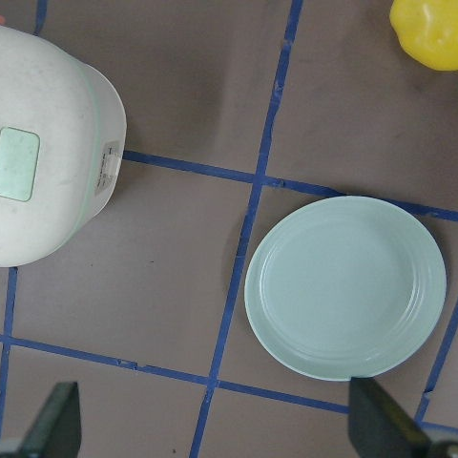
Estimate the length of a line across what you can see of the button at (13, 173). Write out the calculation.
Actual size ≈ 4.4 cm
Edges: (10, 198), (20, 131)
Size in pixels = √((20 − 10)² + (198 − 131)²) = 68 px
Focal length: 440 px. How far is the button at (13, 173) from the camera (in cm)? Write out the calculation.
Distance from the camera = focal length × actual size / size in pixels = 440 × 4.4 / 68 = 28.5 cm
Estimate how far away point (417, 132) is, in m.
0.43
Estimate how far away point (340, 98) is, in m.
0.43
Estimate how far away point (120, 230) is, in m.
0.48
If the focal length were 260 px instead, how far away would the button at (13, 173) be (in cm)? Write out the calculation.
Distance from the camera = focal length × actual size / size in pixels = 260 × 4.4 / 68 = 16.8 cm
